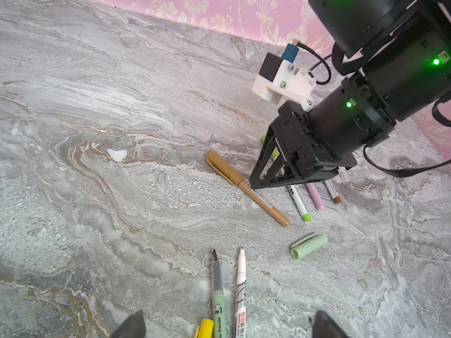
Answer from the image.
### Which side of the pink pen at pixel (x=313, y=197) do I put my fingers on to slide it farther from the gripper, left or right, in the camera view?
Left.

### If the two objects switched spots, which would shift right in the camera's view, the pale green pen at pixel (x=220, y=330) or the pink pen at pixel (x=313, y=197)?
The pale green pen.

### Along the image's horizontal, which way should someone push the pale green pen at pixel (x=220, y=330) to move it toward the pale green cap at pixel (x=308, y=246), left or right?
Right.

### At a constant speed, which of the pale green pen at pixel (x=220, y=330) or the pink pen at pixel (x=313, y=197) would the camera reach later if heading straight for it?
The pink pen.

